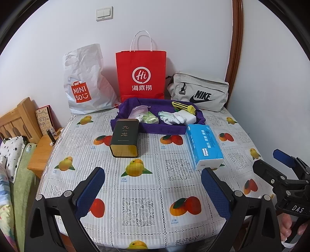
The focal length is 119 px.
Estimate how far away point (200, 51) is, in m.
0.544
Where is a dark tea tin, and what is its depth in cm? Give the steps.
Location: (125, 140)
Edge pixels: (111, 137), (137, 138)
Span in pixels = √((137 − 111)² + (138 − 137)²) = 26 px
Physical span ≈ 7.7 cm
Depth = focal length × physical span ÷ span in pixels = 119 × 7.7 ÷ 26 = 35.2 cm
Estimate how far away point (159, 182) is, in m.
0.303
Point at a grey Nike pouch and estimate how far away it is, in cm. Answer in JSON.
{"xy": [199, 92], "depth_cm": 54.7}
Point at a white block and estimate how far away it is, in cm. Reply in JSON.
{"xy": [189, 116], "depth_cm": 46.2}
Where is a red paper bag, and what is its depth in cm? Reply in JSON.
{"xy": [141, 75], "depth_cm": 50.0}
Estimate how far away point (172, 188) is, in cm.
29.1
